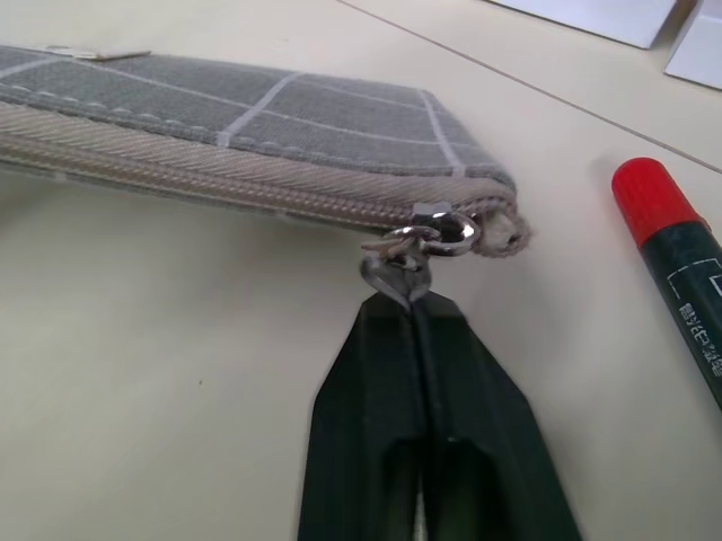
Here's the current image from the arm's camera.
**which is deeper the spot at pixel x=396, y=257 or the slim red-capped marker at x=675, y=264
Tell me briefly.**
The slim red-capped marker at x=675, y=264, by depth.

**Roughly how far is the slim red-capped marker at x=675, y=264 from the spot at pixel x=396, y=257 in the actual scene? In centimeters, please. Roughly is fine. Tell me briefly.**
Roughly 9 cm.

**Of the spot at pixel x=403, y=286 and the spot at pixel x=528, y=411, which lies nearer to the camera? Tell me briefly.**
That would be the spot at pixel x=528, y=411.

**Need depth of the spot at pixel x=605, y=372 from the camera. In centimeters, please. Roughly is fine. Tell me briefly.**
Roughly 12 cm from the viewpoint.

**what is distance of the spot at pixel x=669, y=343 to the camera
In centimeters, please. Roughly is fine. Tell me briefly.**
It's roughly 12 cm from the lens.

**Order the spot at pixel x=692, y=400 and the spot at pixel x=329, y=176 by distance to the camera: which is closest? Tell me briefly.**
That's the spot at pixel x=329, y=176.

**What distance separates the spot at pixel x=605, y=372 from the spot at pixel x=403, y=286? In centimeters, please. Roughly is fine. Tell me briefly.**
The distance is about 7 cm.

